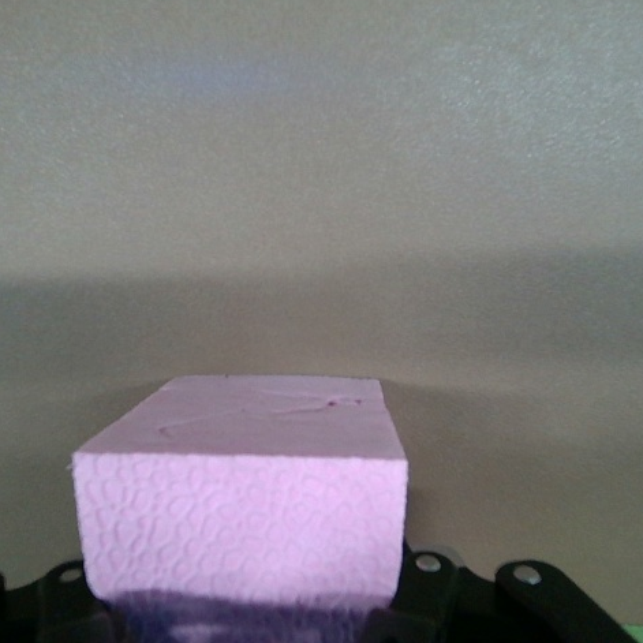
To grasp the pale pink block @ 243,489, what opening width is needed in inches? Leave out the unit.
2.4
